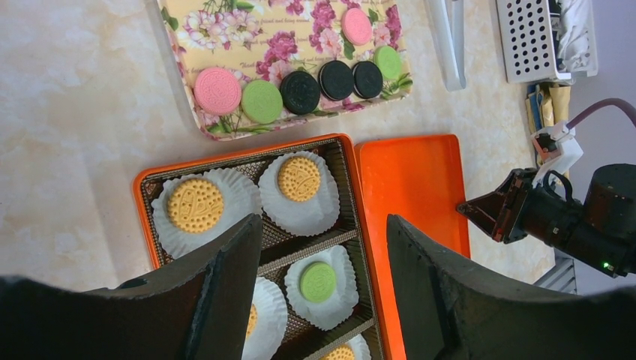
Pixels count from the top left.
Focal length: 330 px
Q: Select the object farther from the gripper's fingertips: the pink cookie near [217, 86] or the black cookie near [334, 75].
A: The black cookie.
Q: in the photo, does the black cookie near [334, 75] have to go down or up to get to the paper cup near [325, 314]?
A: Down.
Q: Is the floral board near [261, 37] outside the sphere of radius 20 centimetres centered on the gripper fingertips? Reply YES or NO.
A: YES.
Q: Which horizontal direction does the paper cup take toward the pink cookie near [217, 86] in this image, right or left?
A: Left.
